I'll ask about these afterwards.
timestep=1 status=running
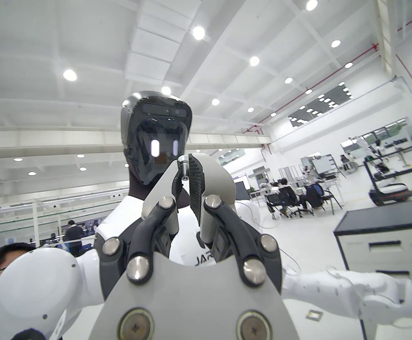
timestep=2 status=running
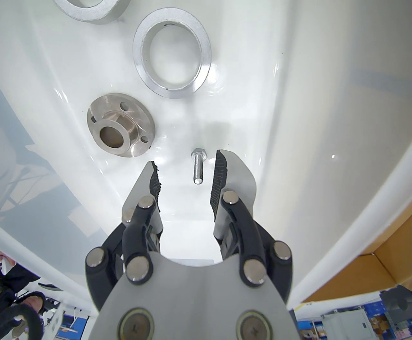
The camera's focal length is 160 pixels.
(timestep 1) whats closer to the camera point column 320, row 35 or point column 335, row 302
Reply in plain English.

That would be point column 335, row 302.

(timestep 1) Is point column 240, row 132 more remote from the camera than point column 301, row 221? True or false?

True.

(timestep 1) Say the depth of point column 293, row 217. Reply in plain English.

About 411 cm.

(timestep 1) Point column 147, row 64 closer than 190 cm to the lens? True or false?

False.

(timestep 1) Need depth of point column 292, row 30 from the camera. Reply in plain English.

I'd say 368 cm.

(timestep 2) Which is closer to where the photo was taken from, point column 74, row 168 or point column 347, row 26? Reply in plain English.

Point column 347, row 26 is closer to the camera.

